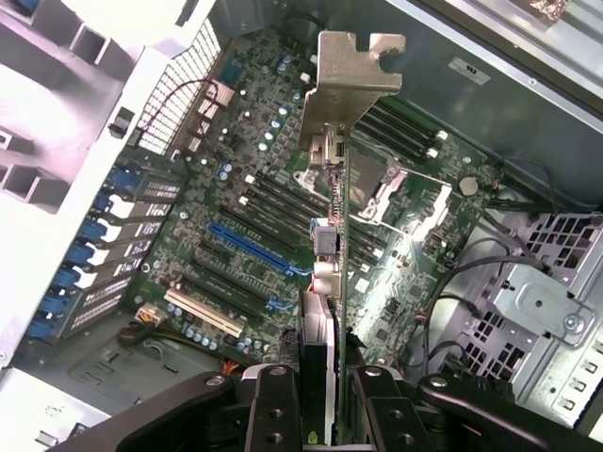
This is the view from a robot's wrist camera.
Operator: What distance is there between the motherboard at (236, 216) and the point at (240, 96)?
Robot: 12.1 centimetres
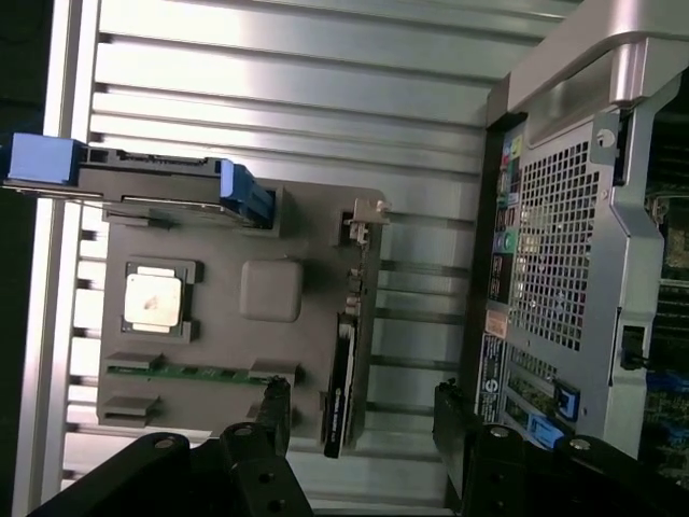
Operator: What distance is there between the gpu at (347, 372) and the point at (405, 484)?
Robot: 15.6 centimetres
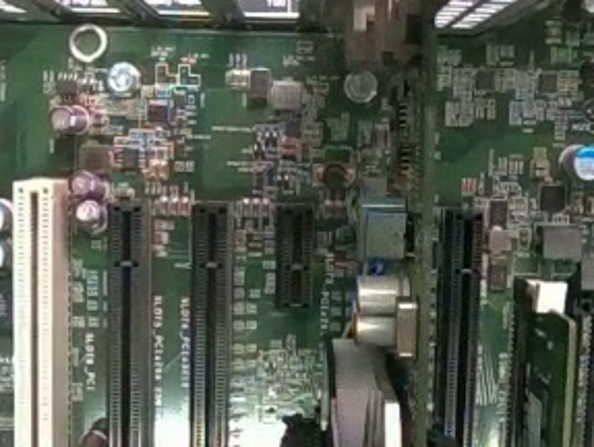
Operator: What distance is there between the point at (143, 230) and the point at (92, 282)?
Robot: 1.8 centimetres
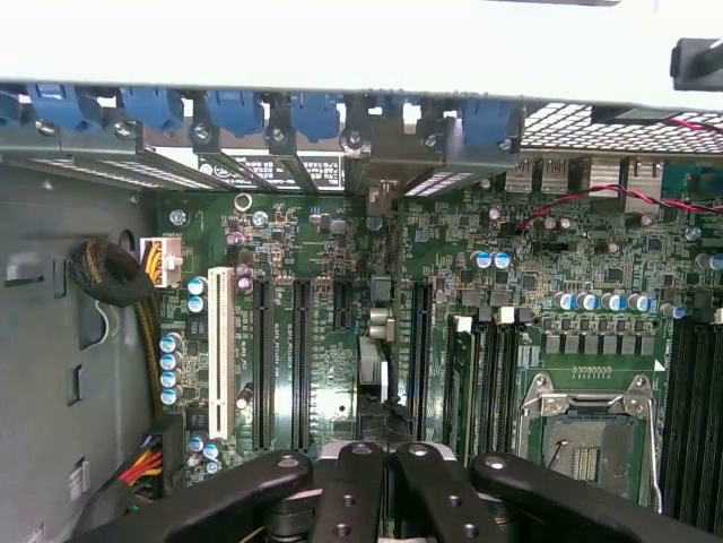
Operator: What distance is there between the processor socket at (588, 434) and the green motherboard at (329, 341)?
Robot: 15.0 centimetres
